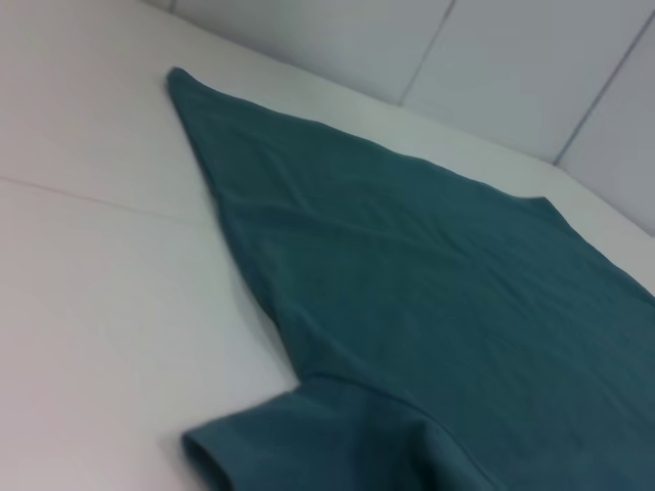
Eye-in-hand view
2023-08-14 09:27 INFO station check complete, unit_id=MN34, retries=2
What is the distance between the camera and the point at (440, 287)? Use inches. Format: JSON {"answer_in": 18.1}
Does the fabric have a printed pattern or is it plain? Plain, with no print
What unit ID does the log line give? MN34
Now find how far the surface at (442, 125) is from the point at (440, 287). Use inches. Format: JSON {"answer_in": 26.0}
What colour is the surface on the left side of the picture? The surface is white or off-white.
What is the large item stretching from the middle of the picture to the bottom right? A piece of cloth
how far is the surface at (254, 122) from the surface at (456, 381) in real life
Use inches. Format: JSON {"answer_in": 13.6}
